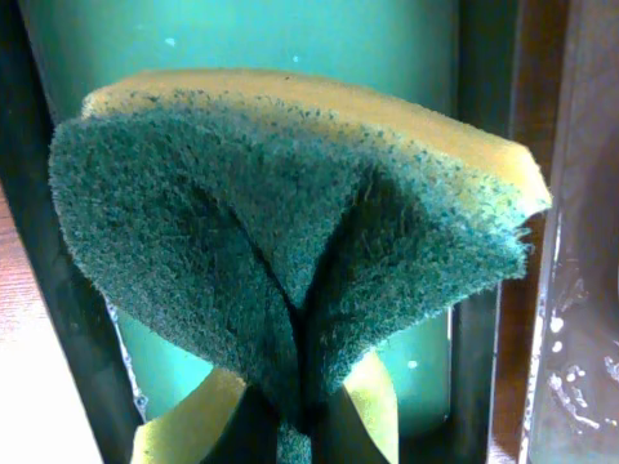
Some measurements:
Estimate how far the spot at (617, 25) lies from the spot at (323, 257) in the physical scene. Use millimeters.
Looks like 191 millimeters.
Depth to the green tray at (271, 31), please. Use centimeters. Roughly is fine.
Maybe 17 centimeters.
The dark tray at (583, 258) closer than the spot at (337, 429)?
no
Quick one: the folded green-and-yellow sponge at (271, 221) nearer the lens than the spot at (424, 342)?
yes
